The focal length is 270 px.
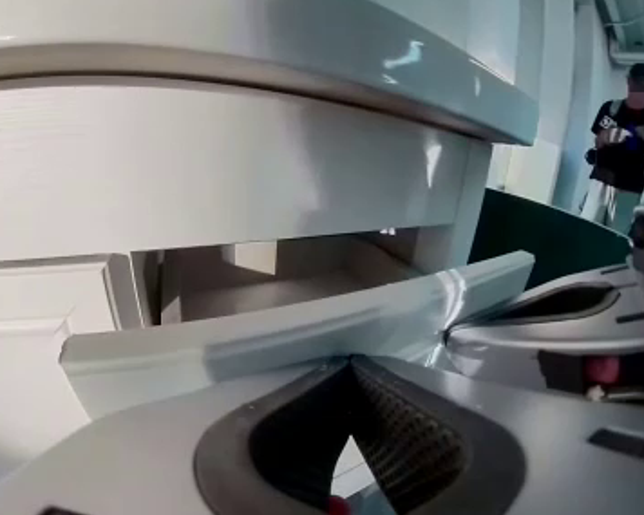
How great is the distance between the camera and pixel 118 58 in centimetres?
9.6

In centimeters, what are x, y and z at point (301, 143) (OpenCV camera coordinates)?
(-1.3, -6.7, 15.2)

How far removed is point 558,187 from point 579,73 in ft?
3.263

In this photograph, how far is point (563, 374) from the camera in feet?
0.275

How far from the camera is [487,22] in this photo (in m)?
0.793

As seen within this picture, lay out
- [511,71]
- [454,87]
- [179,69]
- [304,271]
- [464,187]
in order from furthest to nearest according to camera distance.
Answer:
[511,71] → [304,271] → [464,187] → [454,87] → [179,69]

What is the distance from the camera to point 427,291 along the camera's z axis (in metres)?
0.133

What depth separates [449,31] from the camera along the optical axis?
2.697 feet

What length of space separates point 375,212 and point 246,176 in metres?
0.100

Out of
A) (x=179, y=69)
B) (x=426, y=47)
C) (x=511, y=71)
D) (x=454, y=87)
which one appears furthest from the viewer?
(x=511, y=71)

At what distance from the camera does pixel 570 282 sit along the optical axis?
0.406 ft

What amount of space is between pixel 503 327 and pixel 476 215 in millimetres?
201

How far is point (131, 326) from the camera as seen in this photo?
0.153 meters

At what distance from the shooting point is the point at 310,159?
0.524 feet

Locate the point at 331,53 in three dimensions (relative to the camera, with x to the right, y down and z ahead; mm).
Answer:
(3, -93, 105)

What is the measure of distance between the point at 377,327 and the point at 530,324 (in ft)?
0.233

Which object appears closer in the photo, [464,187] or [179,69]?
[179,69]

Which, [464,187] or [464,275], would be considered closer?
[464,275]

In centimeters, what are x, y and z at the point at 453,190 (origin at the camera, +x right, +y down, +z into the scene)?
(12.6, -6.3, 23.9)

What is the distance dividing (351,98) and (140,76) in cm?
11.3

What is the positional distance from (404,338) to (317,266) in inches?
9.32

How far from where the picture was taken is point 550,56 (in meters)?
1.155
